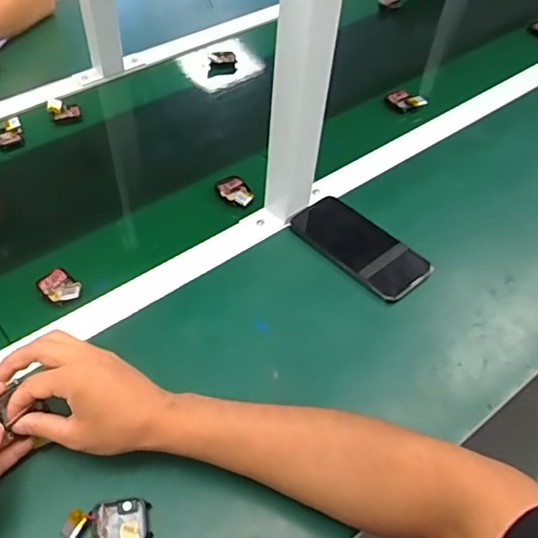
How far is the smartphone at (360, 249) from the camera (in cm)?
60.6
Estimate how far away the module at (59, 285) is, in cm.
57.6
